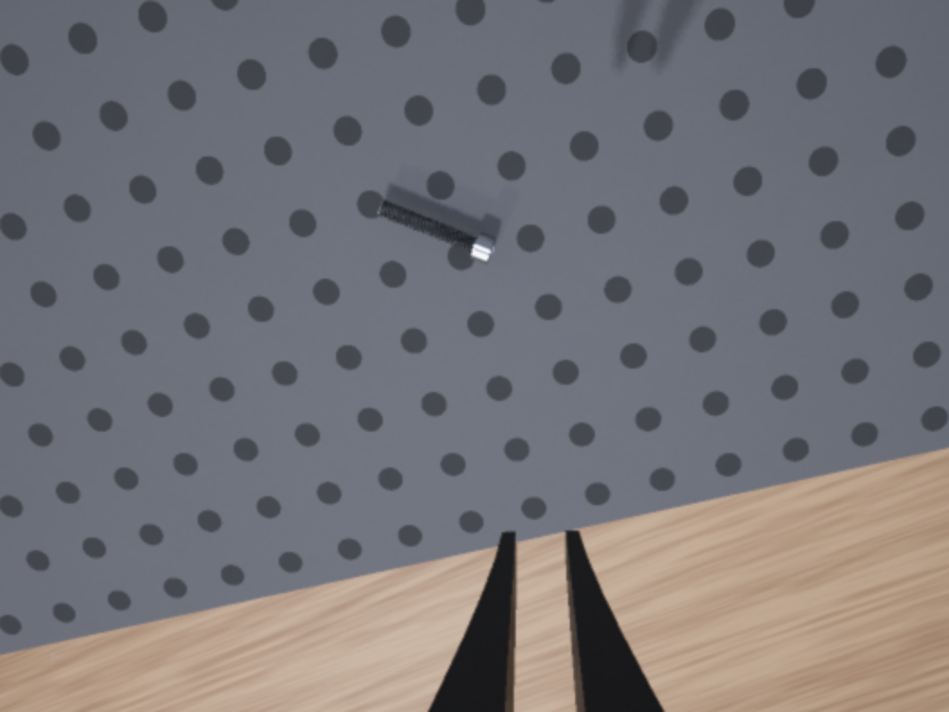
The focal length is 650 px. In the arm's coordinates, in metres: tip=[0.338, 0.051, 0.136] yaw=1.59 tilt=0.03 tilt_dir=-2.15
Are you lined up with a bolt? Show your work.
Bolt: pixel (439, 231)
Going straight down, the gripper lands at: (543, 369)
Gap right in the picture ≈ -0.033 m
Gap up in the picture ≈ 0.050 m
Picture right, in the arm's axes = (cos(yaw), sin(yaw)) = (cos(1.59), sin(1.59)) = (-0.019, 1.000)
Picture up, in the arm's axes = (-sin(yaw), cos(yaw)) = (-1.000, -0.019)
Move = gap right × picture right + gap up × picture up = -0.033 × (-0.019, 1.000) + 0.050 × (-1.000, -0.019) = (-0.049, -0.034) m
Goal = tip + move = (0.338, 0.051) + (-0.049, -0.034) = (0.289, 0.017) m
Distance to move = √((-0.049)² + (-0.034)²) = 0.060 m
Lined up (within 0.02 m)? 0.060 ≥ 0.02, so no
